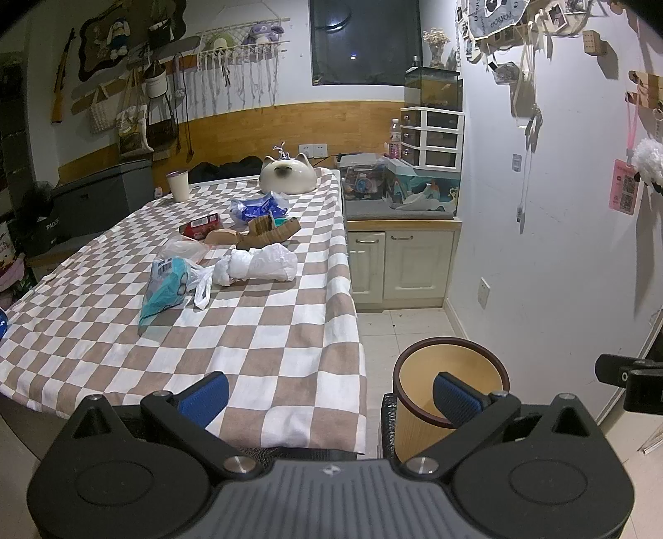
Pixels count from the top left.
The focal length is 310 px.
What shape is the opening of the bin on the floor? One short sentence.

It is round.

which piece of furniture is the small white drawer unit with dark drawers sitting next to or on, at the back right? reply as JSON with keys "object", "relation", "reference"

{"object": "white drawer unit", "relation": "on", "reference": "low cabinet"}

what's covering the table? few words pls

A checkered tablecloth

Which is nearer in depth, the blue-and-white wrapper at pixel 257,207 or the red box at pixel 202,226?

the red box

